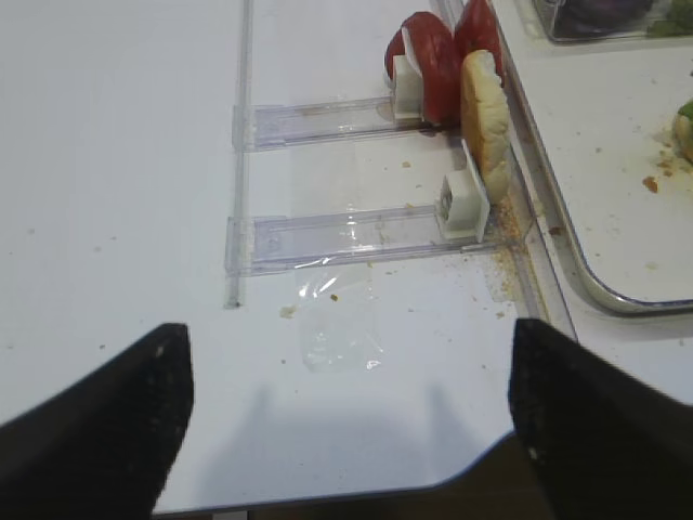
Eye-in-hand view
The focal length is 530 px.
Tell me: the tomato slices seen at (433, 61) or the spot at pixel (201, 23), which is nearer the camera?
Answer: Pretty sure it's the tomato slices seen at (433, 61).
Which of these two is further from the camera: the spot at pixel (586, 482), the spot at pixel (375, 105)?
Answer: The spot at pixel (375, 105) is the farther one.
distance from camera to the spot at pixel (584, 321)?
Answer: It's 0.292 meters away.
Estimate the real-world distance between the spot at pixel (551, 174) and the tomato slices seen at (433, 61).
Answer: I get 0.102 meters.
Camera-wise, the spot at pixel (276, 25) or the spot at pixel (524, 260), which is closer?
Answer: The spot at pixel (524, 260) is nearer the lens.
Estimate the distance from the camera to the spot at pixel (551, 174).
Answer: The camera is 0.334 meters from the spot at pixel (551, 174).
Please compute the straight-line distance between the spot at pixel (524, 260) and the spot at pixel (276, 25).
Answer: They're about 0.289 meters apart.
